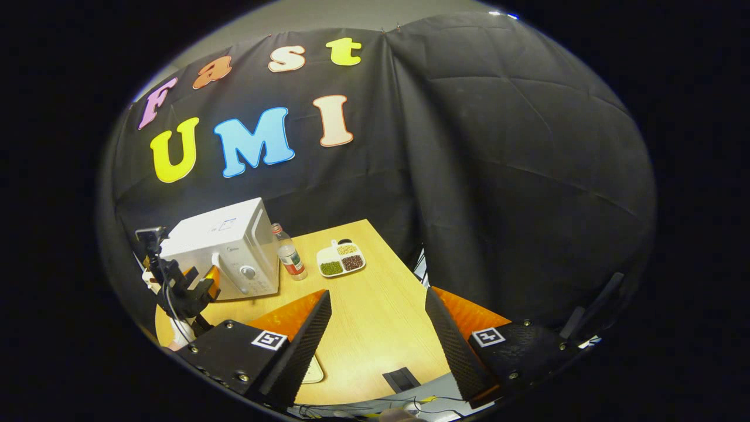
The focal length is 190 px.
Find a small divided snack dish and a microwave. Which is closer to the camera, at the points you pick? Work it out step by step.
Small divided snack dish: pixel (340, 258), depth ≈ 59.7 cm
Microwave: pixel (225, 238), depth ≈ 34.0 cm
Comparison: 34.0 < 59.7
Answer: microwave
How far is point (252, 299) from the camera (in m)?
0.43
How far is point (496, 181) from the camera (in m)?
0.51
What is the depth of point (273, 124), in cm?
65.1
